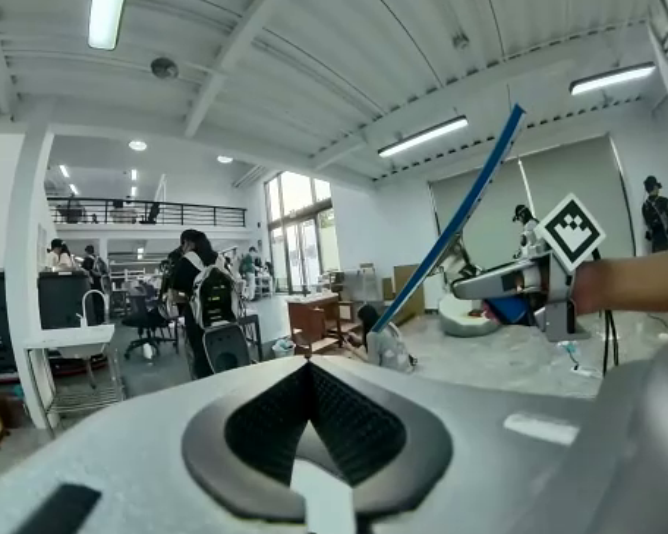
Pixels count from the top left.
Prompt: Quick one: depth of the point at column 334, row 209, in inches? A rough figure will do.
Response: 211 in

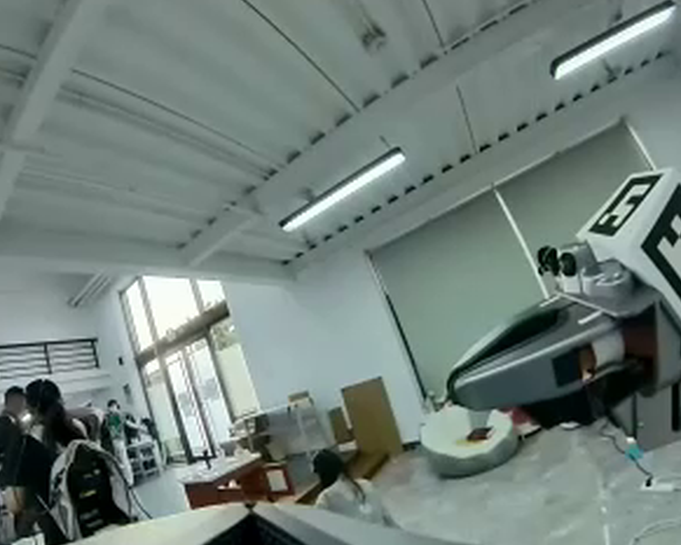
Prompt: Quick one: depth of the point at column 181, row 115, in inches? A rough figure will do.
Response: 75 in

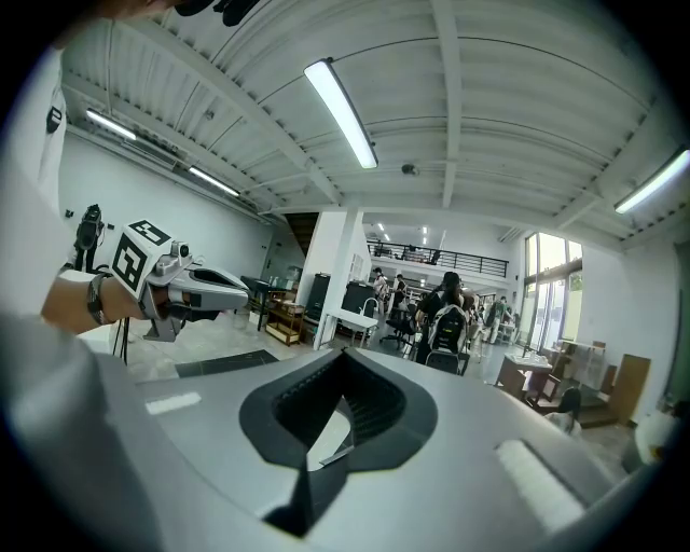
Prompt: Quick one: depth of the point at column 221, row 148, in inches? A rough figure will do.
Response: 78 in

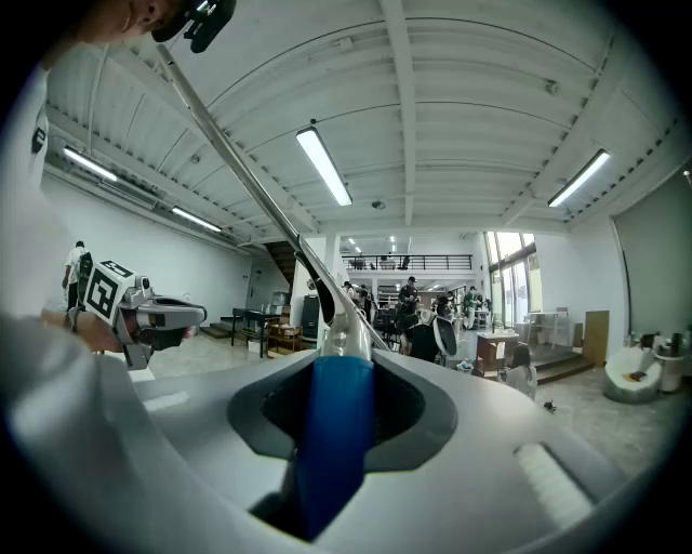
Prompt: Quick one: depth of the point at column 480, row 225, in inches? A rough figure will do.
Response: 97 in

